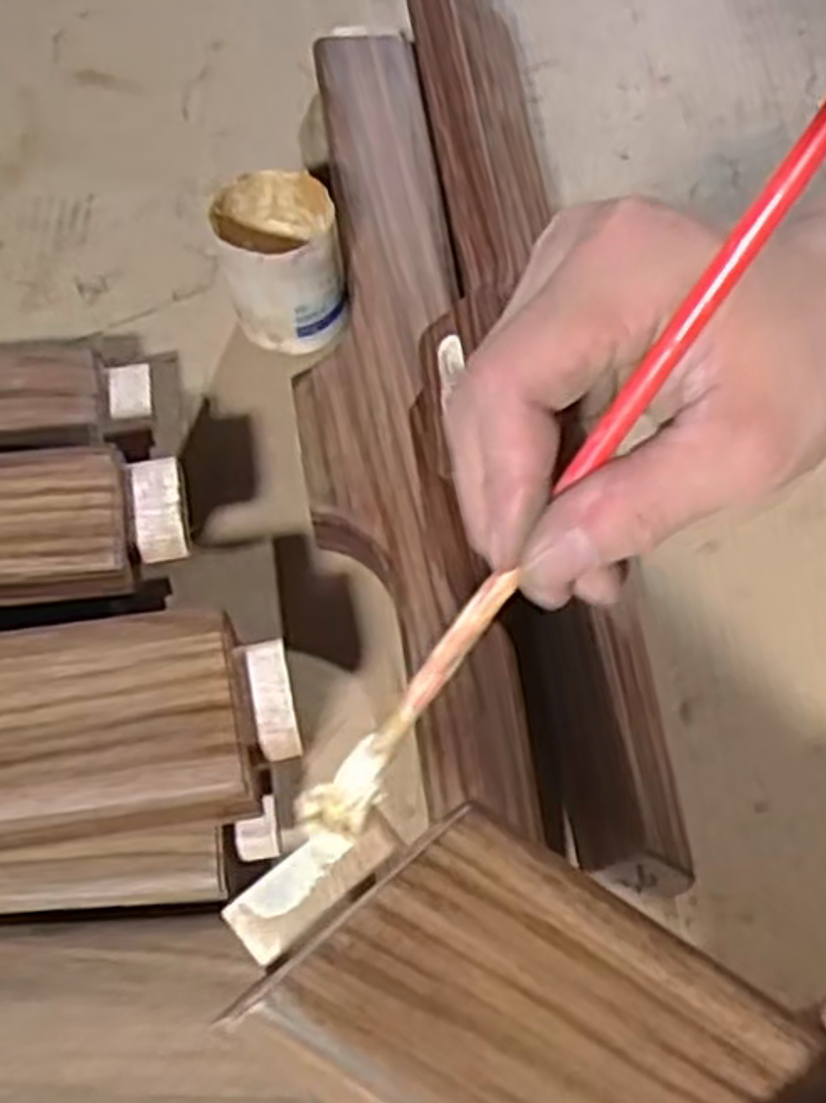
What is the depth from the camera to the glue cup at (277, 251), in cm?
57.8
